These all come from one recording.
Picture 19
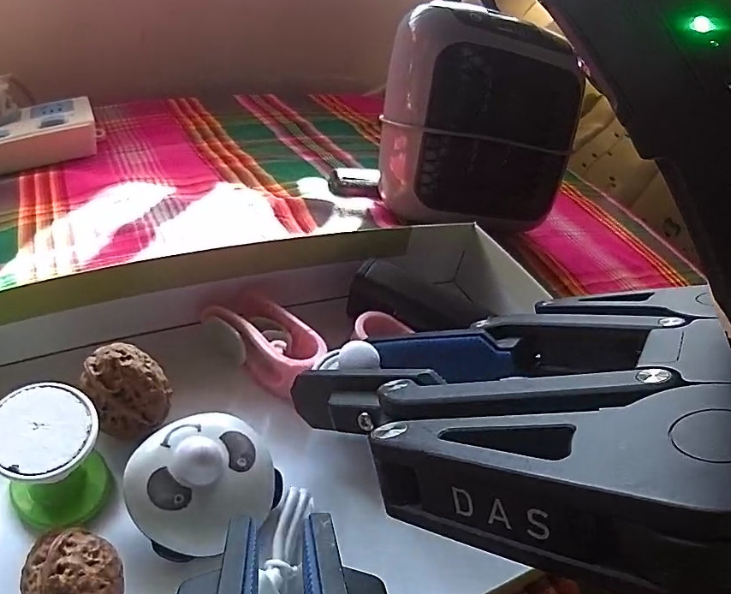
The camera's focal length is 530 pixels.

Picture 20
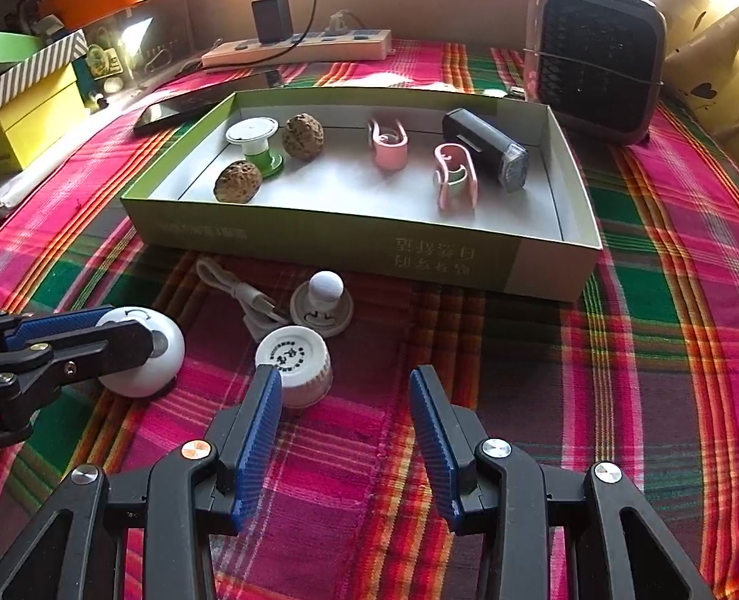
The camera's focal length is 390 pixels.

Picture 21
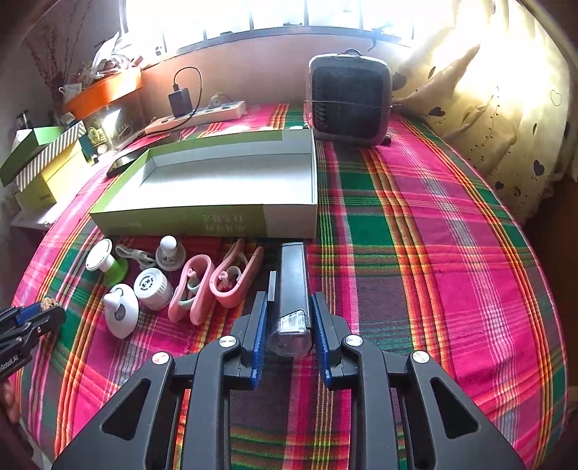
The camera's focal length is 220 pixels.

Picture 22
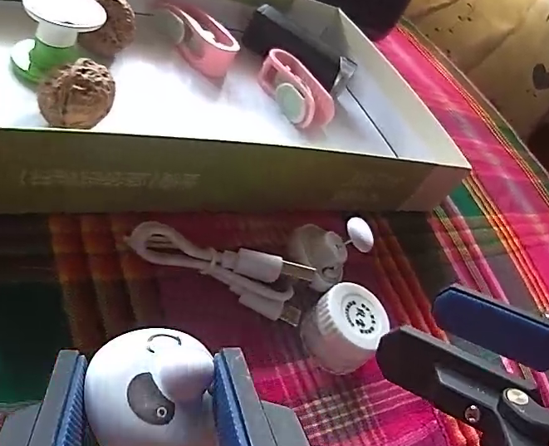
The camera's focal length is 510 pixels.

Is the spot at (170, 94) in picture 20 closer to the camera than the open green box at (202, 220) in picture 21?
No.
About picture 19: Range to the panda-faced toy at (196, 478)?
0.130 m.
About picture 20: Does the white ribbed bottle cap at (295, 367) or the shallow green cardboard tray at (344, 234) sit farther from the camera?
The shallow green cardboard tray.
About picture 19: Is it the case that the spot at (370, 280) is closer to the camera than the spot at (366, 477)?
No.
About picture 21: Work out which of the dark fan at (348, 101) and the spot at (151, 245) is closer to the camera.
The spot at (151, 245).
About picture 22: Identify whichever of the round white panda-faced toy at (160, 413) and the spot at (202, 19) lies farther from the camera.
The spot at (202, 19).
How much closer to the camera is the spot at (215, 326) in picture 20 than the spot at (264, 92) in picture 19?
0.321 m.
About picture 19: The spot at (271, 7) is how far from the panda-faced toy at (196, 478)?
0.478 m.
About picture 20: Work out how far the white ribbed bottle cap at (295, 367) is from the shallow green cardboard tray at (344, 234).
0.061 m.
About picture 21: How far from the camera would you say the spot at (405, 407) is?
0.054 m.
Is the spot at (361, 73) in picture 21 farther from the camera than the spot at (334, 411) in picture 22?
Yes.
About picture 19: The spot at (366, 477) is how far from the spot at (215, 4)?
0.459 m.
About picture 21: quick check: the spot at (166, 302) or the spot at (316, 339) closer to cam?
The spot at (316, 339).
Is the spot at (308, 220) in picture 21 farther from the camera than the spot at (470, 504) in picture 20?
Yes.
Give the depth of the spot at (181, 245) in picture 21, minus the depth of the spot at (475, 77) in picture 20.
-0.190 m.
